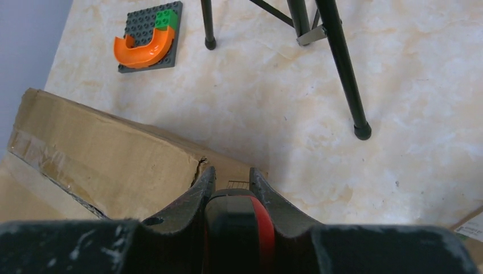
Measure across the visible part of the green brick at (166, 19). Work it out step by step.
Actual size: about 3.7 cm
Opposite edges: (156, 19), (177, 20)
Apparent size = sqrt((177 - 156)^2 + (20 - 19)^2) = 21 px
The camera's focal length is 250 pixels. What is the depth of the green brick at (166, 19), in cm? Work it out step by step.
Distance from the camera = focal length * actual size / apparent size = 250 * 3.7 / 21 = 44.0 cm
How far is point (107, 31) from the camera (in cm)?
52.8
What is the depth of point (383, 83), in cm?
31.0
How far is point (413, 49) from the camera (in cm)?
30.4
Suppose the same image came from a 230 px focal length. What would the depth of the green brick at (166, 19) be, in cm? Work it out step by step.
Distance from the camera = focal length * actual size / apparent size = 230 * 3.7 / 21 = 40.5 cm
